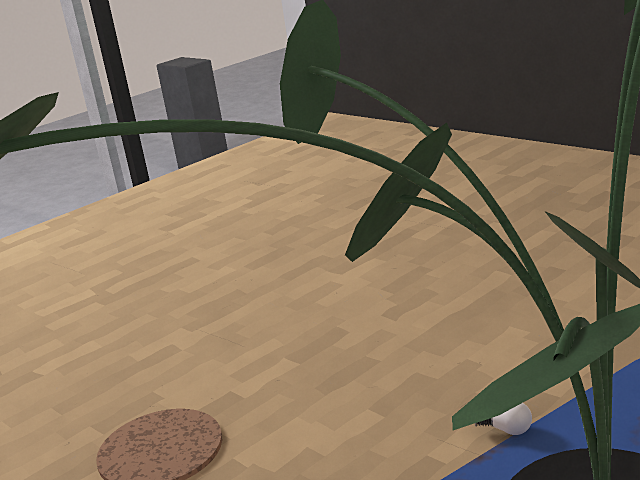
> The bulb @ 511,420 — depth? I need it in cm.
58.0 centimeters
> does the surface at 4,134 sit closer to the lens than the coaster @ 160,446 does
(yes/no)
yes
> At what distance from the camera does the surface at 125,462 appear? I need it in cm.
62.0 centimeters
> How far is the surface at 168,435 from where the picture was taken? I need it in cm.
64.2 centimeters
